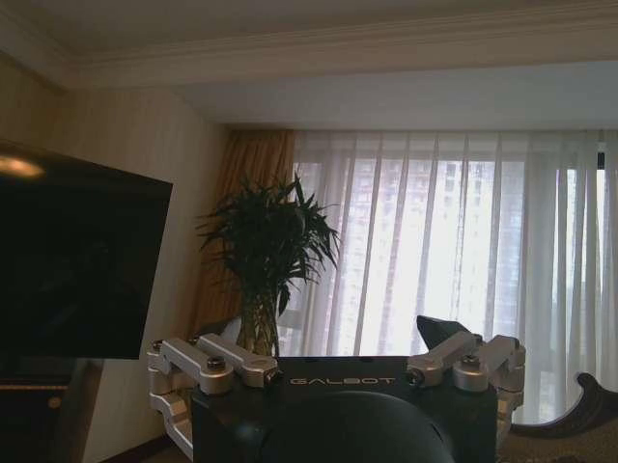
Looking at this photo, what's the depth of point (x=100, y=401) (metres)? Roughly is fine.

Estimated at 2.0 m.

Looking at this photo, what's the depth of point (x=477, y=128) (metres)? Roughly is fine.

Estimated at 2.3 m.

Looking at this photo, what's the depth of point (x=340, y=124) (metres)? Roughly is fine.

Estimated at 2.5 m.

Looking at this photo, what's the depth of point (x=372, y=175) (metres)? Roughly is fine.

Estimated at 2.6 m.

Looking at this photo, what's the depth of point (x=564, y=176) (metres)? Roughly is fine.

Estimated at 2.3 m.

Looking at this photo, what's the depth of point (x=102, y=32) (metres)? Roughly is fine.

Estimated at 2.1 m.

